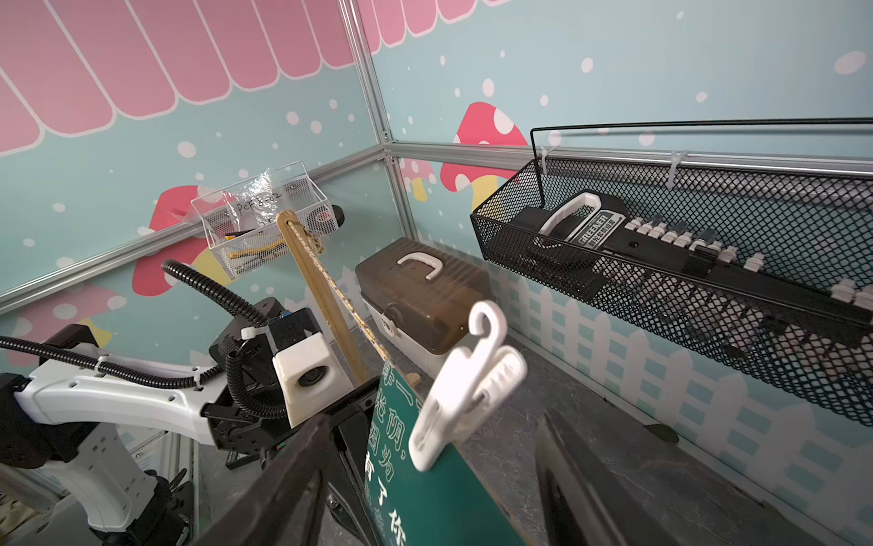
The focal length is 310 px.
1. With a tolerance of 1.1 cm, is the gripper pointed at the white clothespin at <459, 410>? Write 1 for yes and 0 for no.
0
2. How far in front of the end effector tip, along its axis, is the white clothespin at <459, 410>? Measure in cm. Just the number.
2.8
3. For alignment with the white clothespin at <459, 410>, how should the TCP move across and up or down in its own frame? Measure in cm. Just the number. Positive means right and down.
0.7, 2.2
